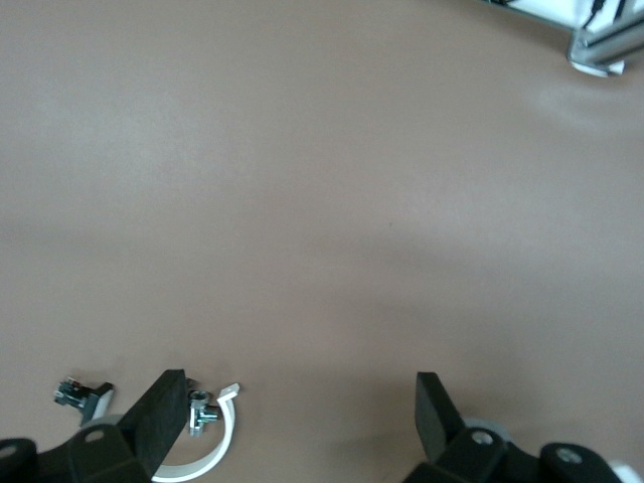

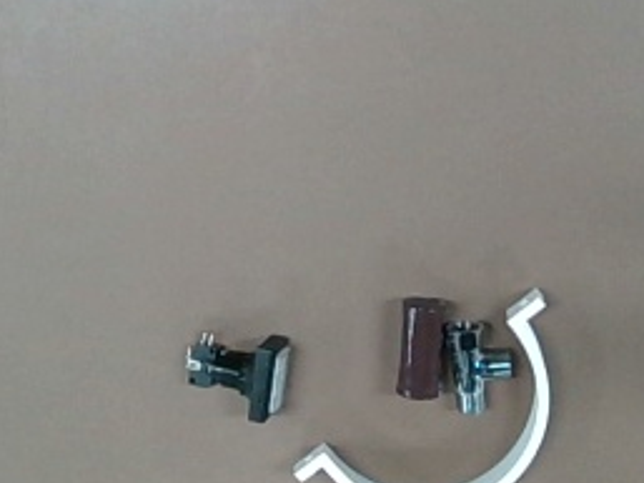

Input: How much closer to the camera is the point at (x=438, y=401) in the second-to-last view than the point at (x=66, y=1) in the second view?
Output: 492 millimeters
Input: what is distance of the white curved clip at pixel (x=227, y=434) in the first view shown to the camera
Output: about 529 millimeters
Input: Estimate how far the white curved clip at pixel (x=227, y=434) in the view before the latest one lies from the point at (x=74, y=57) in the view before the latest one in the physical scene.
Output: about 514 millimeters
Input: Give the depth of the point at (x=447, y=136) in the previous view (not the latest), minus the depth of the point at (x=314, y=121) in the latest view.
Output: -94 millimeters
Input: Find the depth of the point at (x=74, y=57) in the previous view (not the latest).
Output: about 462 millimeters
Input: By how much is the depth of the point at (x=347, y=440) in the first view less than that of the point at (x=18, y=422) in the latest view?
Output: 106 millimeters
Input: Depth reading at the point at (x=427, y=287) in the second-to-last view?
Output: about 553 millimeters
